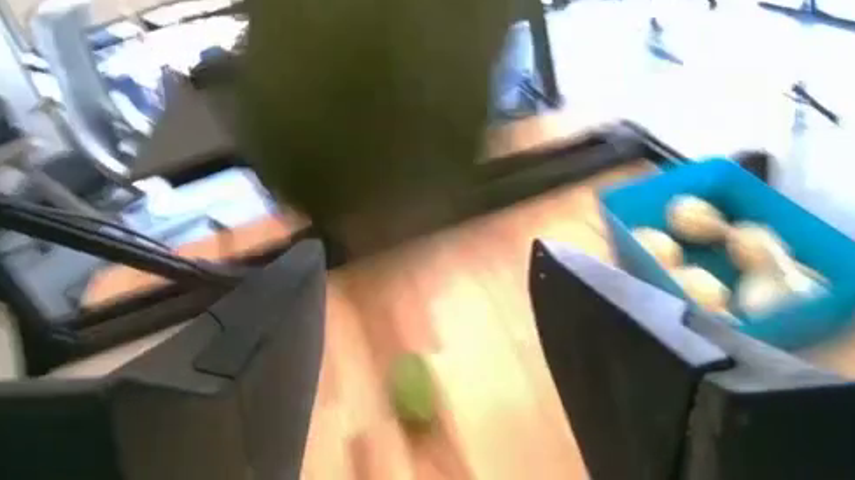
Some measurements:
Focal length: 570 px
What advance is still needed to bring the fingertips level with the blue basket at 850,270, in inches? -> around 9.9 inches
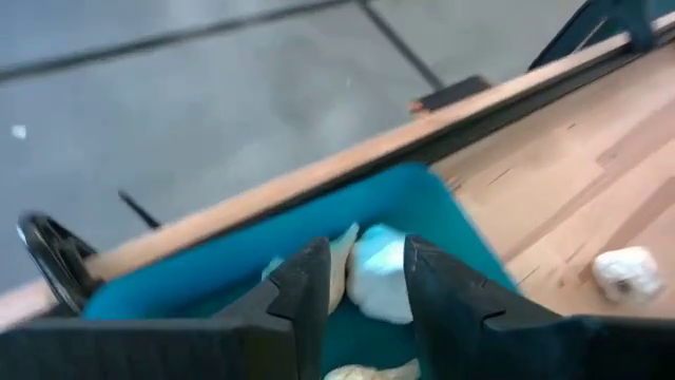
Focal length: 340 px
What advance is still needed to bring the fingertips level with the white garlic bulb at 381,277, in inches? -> around 2.5 inches
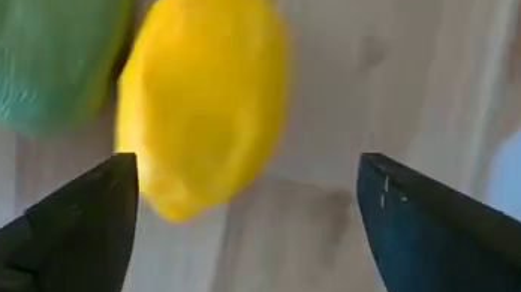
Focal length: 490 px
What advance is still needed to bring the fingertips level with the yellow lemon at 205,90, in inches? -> around 0.8 inches
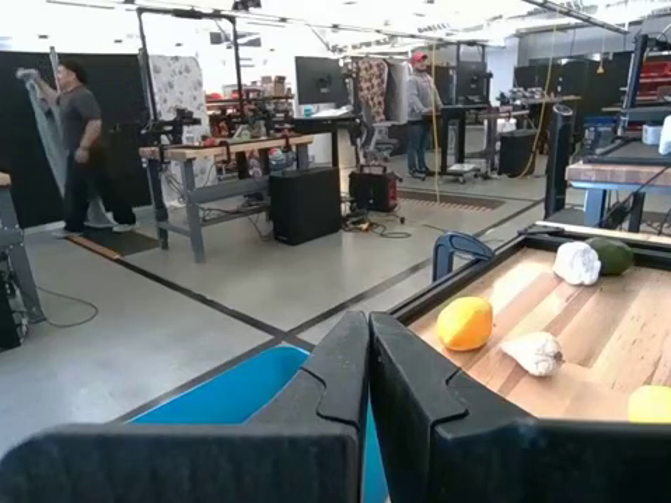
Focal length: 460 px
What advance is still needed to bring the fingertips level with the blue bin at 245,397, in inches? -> around 7.1 inches
